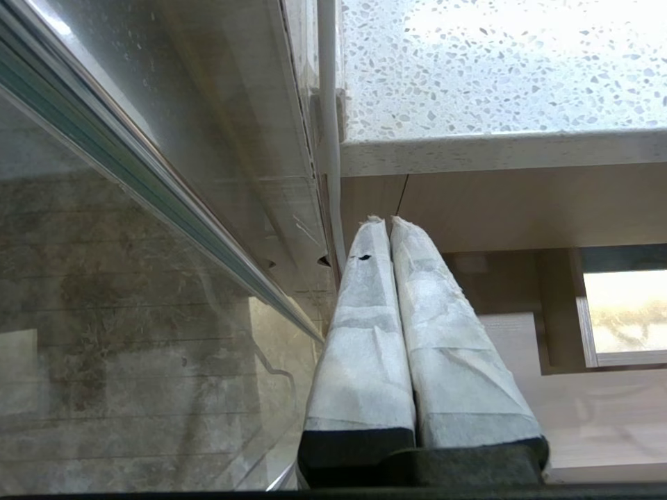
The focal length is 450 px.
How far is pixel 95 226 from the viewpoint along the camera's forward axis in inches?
40.40

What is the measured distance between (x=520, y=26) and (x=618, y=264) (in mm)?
696

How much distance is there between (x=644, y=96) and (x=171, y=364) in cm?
92.9

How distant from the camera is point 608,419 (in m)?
0.690

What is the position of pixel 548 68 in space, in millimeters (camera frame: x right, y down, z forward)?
(113, -95, 234)

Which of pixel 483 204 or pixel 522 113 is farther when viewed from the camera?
pixel 483 204

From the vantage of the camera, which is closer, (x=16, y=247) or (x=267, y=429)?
(x=267, y=429)

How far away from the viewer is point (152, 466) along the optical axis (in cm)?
89.1

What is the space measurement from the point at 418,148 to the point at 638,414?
0.711m

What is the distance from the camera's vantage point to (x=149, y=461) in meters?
0.894

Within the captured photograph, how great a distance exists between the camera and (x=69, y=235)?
40.26 inches

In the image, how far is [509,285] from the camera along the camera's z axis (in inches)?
29.21

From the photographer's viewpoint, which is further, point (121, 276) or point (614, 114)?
point (121, 276)

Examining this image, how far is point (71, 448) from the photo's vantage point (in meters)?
0.906

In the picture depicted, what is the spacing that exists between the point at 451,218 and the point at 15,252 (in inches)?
40.15

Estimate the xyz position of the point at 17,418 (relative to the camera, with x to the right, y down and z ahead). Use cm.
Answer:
(-64.4, 34.4, 92.6)

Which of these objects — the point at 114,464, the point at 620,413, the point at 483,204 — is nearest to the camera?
the point at 483,204

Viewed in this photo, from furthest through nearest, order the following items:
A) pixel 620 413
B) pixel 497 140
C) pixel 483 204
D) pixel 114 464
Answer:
pixel 114 464, pixel 620 413, pixel 483 204, pixel 497 140

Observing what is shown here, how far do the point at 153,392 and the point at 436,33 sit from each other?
0.908m

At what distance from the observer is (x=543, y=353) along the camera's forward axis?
2.341 feet

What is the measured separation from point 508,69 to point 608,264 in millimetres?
691

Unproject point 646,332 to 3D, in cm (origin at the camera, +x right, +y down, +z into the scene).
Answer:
(53.2, 14.0, 74.2)

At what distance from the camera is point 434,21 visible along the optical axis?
242 millimetres
